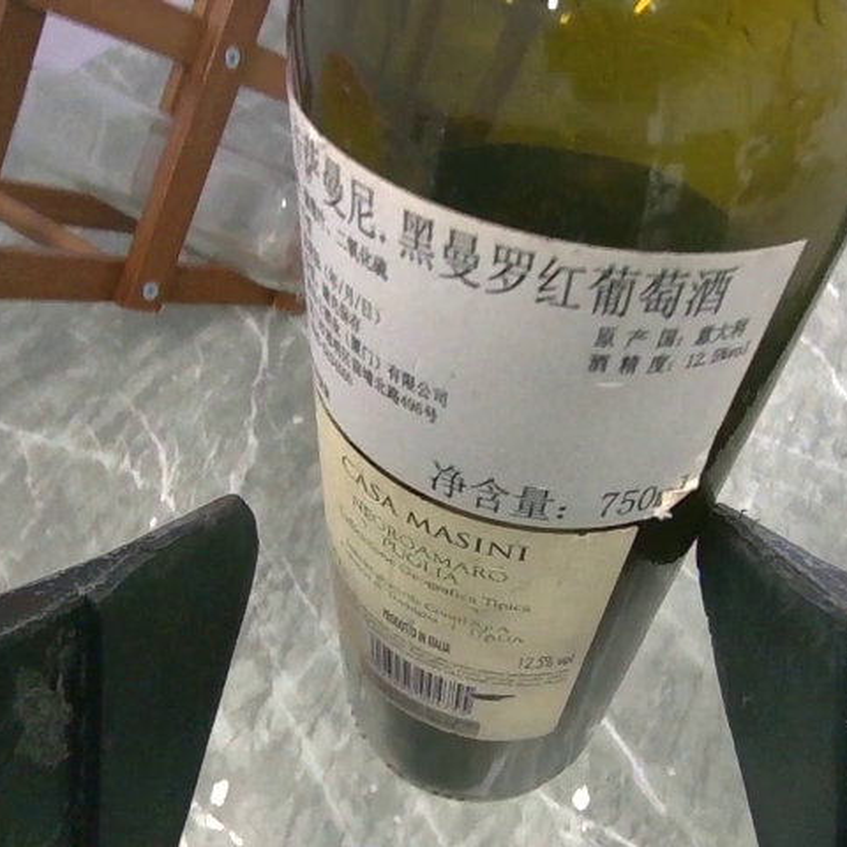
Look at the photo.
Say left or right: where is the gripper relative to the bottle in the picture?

Left.

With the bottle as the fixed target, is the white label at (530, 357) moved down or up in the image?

Up.

